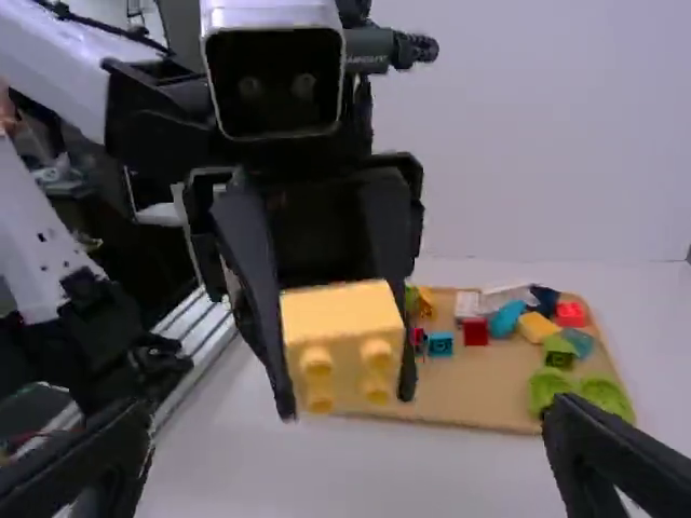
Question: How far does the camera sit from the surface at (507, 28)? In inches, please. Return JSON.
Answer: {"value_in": 23.9}

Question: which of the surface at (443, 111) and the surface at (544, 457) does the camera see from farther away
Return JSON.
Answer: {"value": "surface at (443, 111)"}

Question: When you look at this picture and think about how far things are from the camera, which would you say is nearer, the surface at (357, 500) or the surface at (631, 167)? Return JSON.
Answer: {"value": "surface at (357, 500)"}

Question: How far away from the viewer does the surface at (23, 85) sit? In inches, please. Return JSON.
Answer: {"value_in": 10.7}

